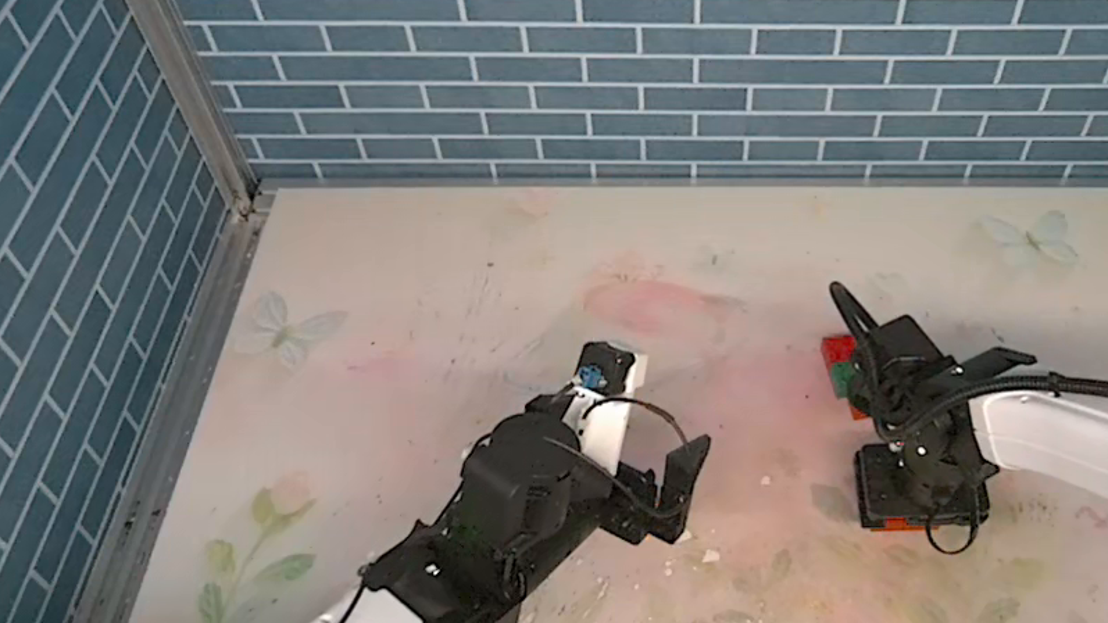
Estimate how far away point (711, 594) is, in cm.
91.3
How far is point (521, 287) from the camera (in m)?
1.142
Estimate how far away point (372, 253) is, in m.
1.186
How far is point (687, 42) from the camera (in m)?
1.112
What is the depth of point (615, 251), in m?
1.165
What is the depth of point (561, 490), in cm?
63.2
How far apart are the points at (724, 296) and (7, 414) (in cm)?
67.3
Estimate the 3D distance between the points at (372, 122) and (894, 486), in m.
0.735
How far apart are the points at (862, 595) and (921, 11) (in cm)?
59.6
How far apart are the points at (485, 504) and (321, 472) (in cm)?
44.1
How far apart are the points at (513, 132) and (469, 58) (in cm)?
11.2
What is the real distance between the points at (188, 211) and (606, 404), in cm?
71.5
